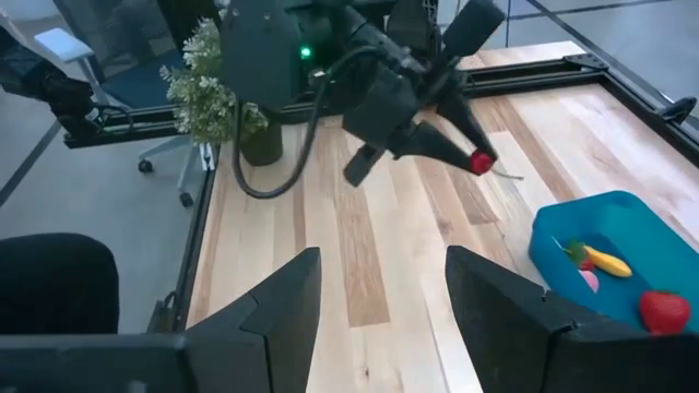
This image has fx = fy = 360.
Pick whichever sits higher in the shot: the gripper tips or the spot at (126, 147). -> the spot at (126, 147)
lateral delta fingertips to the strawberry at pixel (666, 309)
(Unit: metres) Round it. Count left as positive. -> -0.31
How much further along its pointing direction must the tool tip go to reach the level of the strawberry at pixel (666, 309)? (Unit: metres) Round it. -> 0.20
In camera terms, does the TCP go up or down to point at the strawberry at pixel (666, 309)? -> down
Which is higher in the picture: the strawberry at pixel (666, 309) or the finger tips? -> the finger tips
